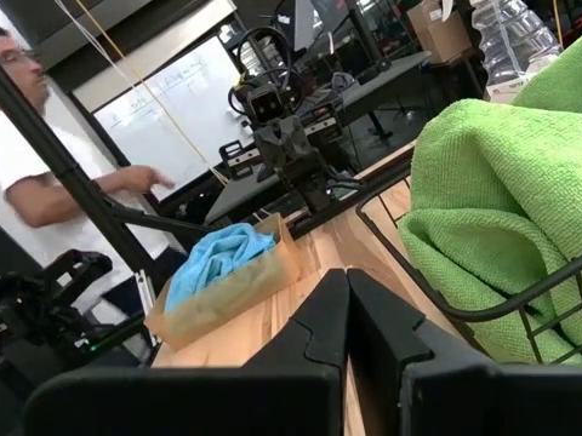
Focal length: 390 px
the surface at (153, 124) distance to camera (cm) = 338.4
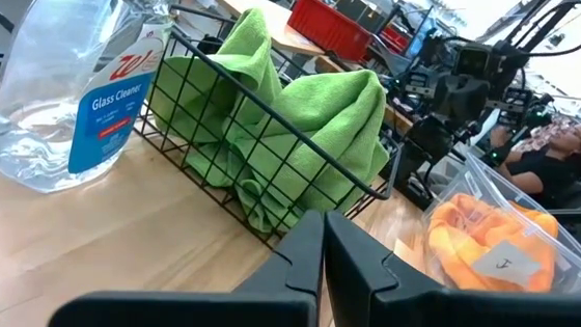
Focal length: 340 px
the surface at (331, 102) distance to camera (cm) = 35.3
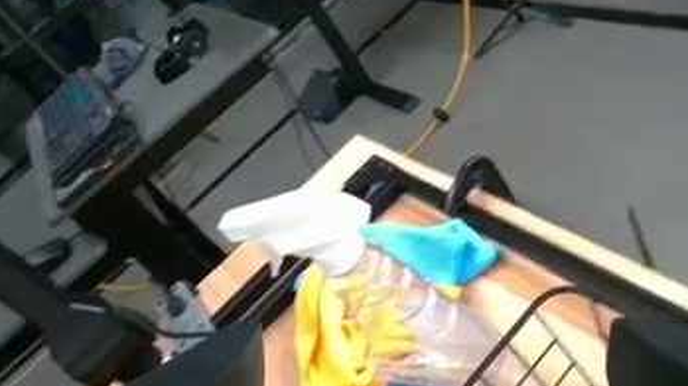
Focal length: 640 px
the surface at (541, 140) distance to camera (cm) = 208.2
